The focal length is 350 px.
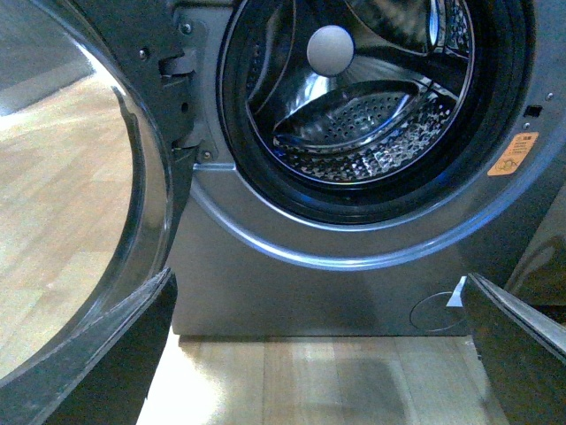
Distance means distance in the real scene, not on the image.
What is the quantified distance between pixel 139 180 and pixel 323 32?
0.597 metres

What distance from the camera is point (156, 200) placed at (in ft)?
1.073

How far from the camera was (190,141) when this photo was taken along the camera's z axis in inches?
16.73

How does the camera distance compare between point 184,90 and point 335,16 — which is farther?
point 335,16

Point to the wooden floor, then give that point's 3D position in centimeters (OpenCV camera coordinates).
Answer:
(309,382), at (4.8, 29.4, 62.9)

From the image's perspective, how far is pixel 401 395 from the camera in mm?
611

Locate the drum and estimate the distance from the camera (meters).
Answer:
(354, 133), 0.884 meters

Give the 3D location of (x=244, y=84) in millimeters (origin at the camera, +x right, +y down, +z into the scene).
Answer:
(-46, -160, 425)

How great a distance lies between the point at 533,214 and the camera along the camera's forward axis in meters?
0.526

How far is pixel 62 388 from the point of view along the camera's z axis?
0.060 metres

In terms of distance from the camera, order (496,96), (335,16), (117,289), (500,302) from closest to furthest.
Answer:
(500,302) → (117,289) → (496,96) → (335,16)

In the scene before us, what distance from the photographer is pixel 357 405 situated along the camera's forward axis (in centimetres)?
59.4

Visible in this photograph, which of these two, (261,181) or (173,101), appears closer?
(173,101)

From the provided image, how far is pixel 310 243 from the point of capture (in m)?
0.549

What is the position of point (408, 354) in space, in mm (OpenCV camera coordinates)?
(243, 266, 682)

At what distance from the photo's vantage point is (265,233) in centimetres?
53.8

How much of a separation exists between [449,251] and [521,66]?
10.86 inches

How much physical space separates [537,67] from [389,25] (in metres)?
0.441

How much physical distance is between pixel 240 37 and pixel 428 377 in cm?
63.4
